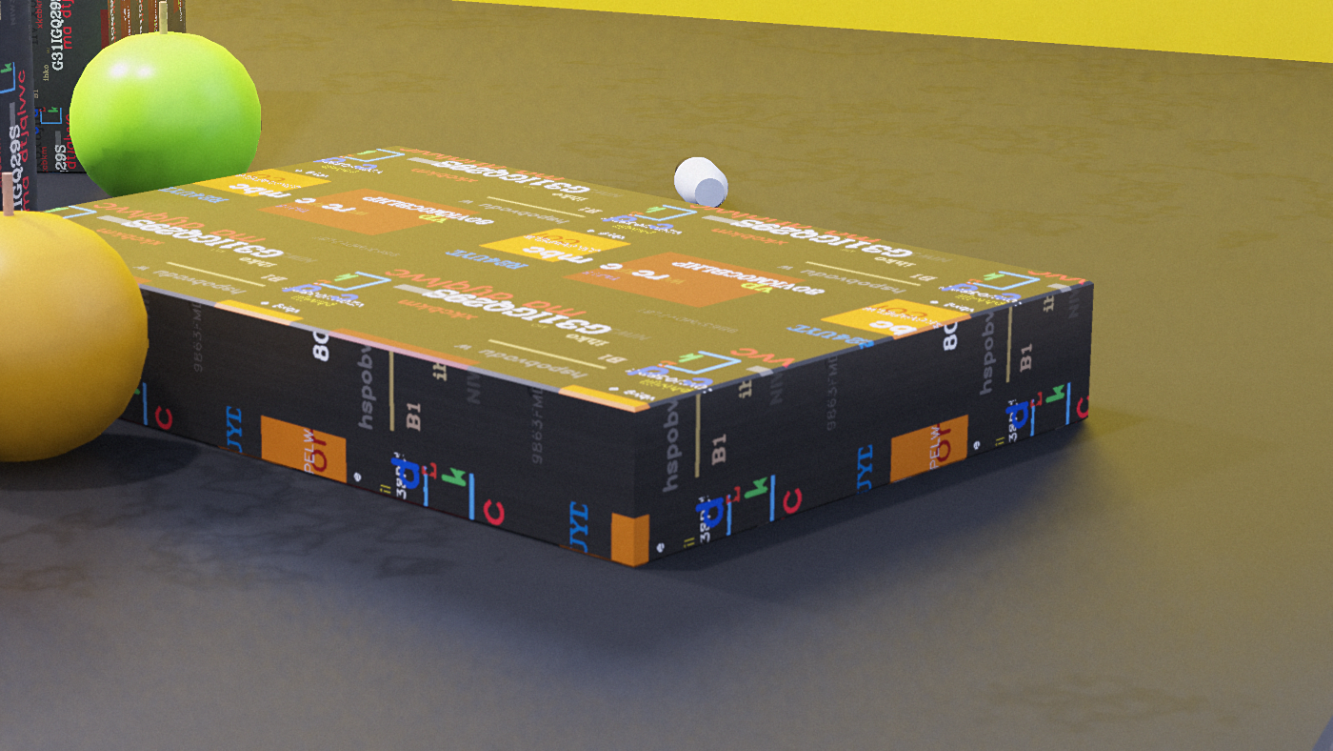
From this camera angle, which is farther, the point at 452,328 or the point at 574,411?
the point at 452,328

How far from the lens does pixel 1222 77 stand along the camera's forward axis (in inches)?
54.37

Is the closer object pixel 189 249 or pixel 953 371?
pixel 953 371

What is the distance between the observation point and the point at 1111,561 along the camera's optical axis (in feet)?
2.51

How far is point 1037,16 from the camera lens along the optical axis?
1460 mm

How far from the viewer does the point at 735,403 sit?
0.77m

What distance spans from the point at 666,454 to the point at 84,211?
247 mm

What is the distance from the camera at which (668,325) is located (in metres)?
0.82

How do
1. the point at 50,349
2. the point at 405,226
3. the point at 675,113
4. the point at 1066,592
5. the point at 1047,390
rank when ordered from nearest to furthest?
1. the point at 1066,592
2. the point at 50,349
3. the point at 1047,390
4. the point at 405,226
5. the point at 675,113

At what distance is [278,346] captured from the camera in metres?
0.82

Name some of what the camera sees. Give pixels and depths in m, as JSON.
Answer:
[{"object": "plug", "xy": [701, 182], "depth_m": 1.111}]

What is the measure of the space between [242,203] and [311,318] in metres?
0.14

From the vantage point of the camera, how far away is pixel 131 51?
43.01 inches

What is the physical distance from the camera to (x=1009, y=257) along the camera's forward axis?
3.480 feet

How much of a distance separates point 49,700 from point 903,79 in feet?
2.46

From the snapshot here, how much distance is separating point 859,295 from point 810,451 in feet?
0.22

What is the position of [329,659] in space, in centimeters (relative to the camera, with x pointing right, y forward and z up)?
(-6.8, 69.7, -5.7)

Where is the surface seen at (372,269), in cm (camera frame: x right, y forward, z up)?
(-7.4, 87.4, 2.7)
